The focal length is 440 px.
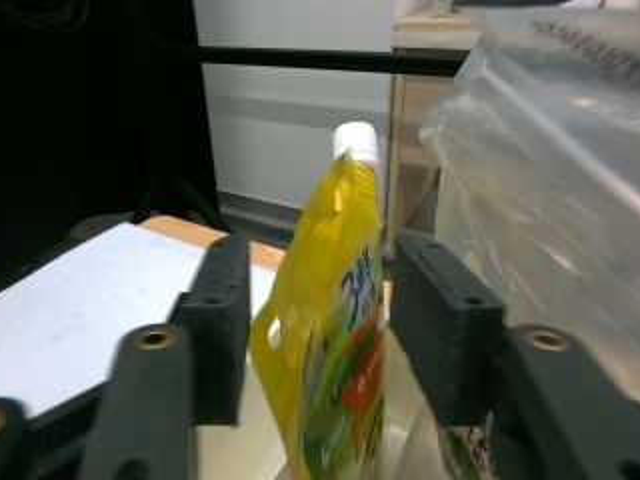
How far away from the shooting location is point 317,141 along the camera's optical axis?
1.488 meters

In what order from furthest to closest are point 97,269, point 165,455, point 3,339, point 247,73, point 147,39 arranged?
1. point 247,73
2. point 147,39
3. point 97,269
4. point 3,339
5. point 165,455

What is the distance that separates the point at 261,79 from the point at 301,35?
8.51 inches

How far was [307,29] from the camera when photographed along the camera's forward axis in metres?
1.303

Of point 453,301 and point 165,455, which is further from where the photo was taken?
point 453,301

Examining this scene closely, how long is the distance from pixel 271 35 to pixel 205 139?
39.0cm

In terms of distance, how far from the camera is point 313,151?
59.54 inches

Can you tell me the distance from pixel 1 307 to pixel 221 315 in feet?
1.544

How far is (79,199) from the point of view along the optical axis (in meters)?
1.429

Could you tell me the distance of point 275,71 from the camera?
56.14 inches

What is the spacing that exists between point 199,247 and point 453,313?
0.483 metres

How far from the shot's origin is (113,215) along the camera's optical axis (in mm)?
1571

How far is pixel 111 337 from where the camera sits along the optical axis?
1.259ft

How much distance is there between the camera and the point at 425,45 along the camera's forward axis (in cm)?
120.6

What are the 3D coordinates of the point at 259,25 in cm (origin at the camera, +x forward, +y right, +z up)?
(135.3, -19.4, 67.8)

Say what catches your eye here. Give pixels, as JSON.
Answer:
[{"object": "pouch", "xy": [333, 321]}]

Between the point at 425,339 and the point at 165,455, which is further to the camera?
the point at 425,339

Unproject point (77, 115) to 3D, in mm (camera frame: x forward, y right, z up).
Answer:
(1294, -760, 391)
